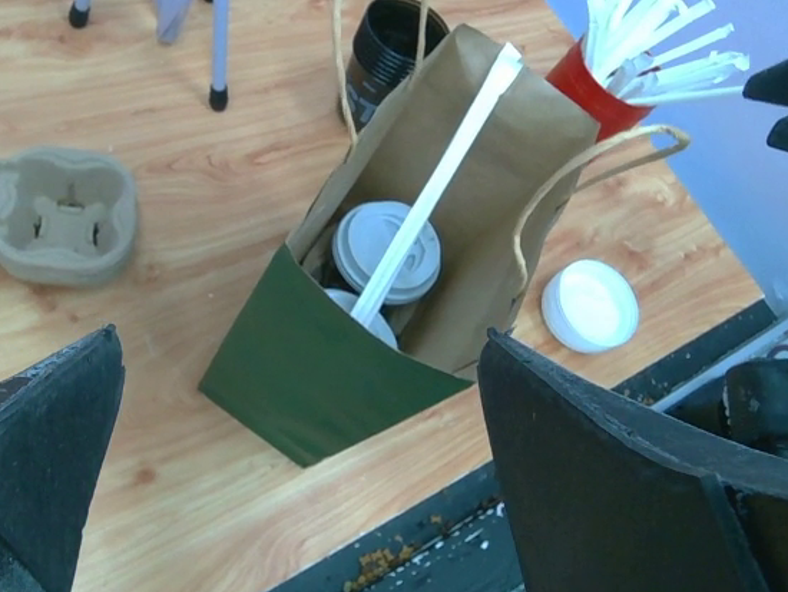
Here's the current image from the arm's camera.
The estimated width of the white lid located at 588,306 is 9.2 cm.
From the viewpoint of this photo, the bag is 36.2 cm away.
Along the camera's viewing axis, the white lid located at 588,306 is 62.9 cm out.
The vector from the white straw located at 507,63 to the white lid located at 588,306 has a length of 33.1 cm.
